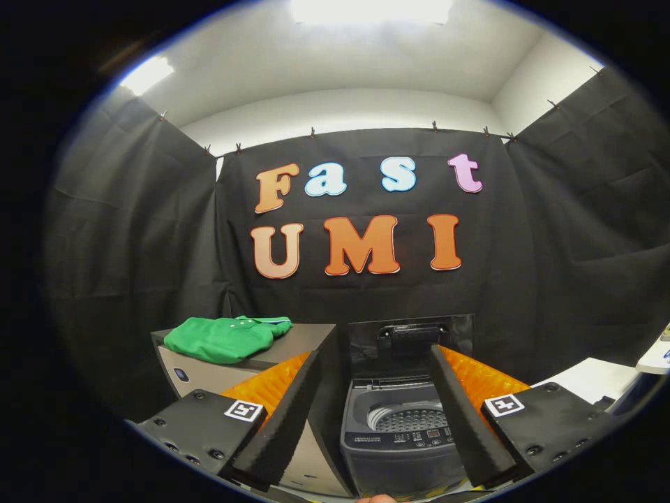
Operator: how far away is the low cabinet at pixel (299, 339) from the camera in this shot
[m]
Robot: 0.511m.
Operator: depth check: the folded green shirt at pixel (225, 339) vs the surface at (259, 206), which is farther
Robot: The surface at (259, 206).
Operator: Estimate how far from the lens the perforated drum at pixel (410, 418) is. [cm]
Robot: 43.9cm.
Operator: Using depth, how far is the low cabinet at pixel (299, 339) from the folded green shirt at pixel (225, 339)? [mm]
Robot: 181mm.
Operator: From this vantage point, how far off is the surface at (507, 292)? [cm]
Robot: 96.6cm.
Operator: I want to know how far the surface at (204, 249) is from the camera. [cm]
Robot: 124.4cm.
